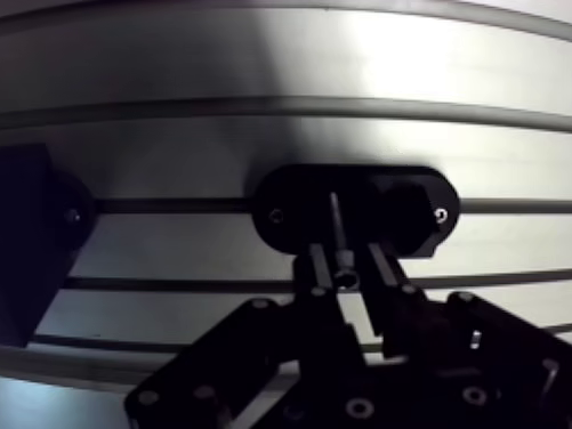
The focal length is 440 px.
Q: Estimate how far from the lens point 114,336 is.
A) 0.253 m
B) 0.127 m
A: A)
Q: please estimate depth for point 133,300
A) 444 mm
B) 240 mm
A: B)
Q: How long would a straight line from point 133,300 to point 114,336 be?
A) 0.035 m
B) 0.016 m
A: A)
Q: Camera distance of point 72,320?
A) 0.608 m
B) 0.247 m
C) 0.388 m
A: B)
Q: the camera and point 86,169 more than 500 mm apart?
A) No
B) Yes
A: A)
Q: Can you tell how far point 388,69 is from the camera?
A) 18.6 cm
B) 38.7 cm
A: A)
